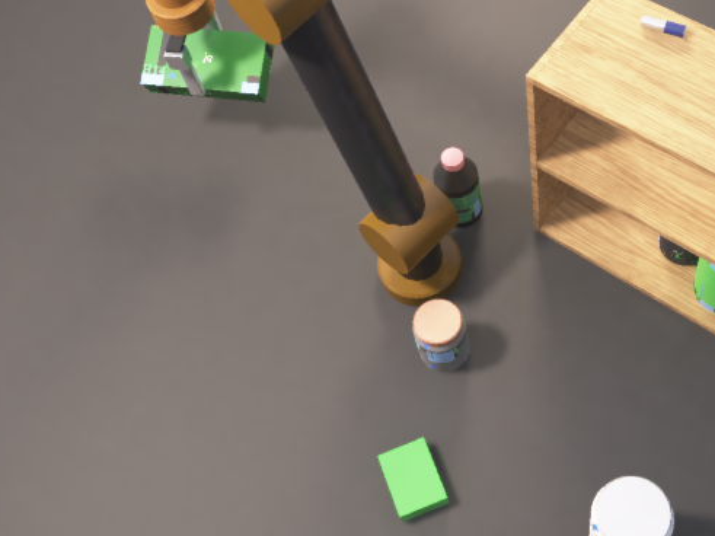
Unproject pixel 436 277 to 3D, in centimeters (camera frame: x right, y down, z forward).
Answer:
(10.9, 1.3, 138.4)

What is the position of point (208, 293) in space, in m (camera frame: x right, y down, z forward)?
(-0.217, 0.037, 1.480)

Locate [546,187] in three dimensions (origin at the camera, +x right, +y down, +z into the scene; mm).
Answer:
(258, -110, 1349)

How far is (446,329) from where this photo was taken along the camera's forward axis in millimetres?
1279

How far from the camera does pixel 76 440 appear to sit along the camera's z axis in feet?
4.622

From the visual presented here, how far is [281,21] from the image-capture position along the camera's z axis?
996mm

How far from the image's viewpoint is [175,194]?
5.166 feet

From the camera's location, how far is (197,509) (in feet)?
4.365

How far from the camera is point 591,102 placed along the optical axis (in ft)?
3.584

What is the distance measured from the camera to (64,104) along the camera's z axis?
5.589ft

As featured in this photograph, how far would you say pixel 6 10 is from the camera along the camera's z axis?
1.834m

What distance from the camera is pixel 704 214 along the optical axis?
1193 millimetres

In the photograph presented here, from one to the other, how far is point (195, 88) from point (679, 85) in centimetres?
68.8
